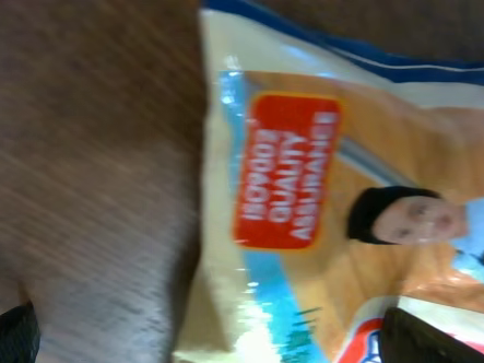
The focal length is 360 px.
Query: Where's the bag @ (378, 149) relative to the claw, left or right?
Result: right
